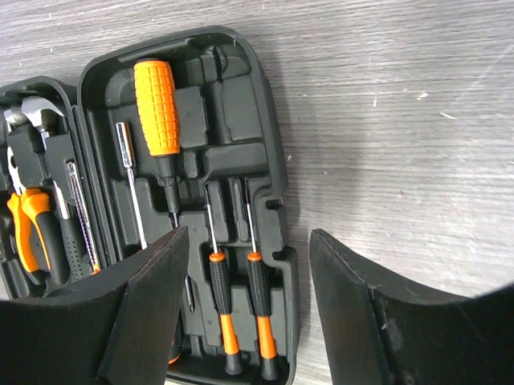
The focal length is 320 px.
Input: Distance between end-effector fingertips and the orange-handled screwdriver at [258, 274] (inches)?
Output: 2.8 inches
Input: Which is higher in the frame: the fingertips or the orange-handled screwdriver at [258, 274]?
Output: the fingertips
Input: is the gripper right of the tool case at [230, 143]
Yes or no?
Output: yes
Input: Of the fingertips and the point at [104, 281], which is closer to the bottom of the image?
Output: the point at [104, 281]
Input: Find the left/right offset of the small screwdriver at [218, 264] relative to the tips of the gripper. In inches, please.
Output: 0.8 inches left
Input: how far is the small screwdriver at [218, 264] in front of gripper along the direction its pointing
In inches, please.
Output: 0.9 inches
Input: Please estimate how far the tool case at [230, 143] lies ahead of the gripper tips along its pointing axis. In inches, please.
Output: 3.1 inches
